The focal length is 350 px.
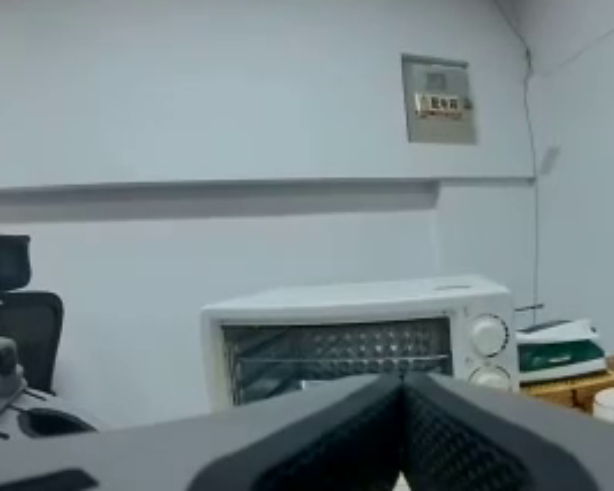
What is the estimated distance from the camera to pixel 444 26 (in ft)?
6.082

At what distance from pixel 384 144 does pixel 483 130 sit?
66.5 centimetres

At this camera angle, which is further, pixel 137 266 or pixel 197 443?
pixel 137 266

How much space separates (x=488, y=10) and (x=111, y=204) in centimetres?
265.3

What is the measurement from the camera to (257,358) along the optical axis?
56.9 cm

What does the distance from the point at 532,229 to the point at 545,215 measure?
0.132 meters

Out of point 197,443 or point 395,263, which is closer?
point 197,443

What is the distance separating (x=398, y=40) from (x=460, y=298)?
1.964 meters

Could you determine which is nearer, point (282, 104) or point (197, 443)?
point (197, 443)

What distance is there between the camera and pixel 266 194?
71.82 inches

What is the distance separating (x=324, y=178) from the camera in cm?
176.4

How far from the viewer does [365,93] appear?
1.793 m

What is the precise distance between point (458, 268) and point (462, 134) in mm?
802

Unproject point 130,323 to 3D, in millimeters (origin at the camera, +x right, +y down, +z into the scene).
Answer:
(-895, 397, 1757)

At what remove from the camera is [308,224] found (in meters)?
1.842

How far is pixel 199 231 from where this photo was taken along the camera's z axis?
1794 mm

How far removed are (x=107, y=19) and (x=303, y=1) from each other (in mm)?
1130

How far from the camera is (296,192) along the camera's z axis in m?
1.841

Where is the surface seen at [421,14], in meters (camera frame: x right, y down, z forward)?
(0.666, -1.480, 1.848)

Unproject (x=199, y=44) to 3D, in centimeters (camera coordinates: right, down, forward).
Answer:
(-62.2, -104.8, 172.6)

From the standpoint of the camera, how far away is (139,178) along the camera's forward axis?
169.0cm
